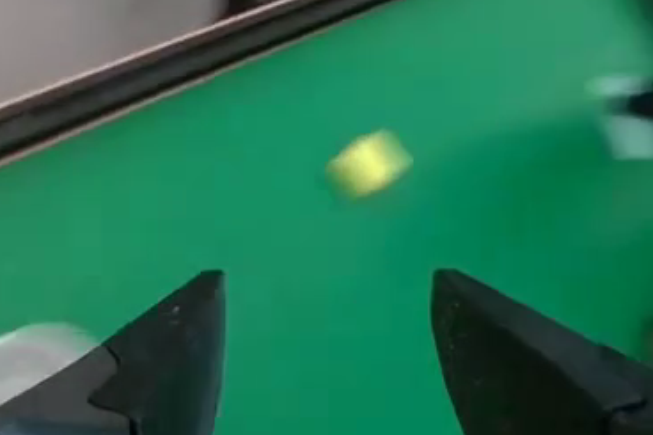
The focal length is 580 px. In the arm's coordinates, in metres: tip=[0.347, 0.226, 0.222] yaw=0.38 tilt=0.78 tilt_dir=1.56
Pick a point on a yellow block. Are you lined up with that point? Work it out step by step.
Yellow block: pixel (371, 162)
Where the gripper would land if it went straight down: (149, 376)
Error right in the picture ≈ 0.132 m
Error up in the picture ≈ 0.139 m
Picture right, in the arm's axes = (cos(yaw), sin(yaw)) = (cos(0.38), sin(0.38)) = (0.929, 0.371)
Picture up, in the arm's axes = (-sin(yaw), cos(yaw)) = (-0.371, 0.929)
Move = error right × picture right + error up × picture up = 0.132 × (0.929, 0.371) + 0.139 × (-0.371, 0.929) = (0.071, 0.178) m
Goal = tip + move = (0.347, 0.226) + (0.071, 0.178) = (0.418, 0.404) m
Length of the move = √(0.071² + 0.178²) = 0.192 m
Lined up (within 0.02 m)? 0.192 ≥ 0.02, so no
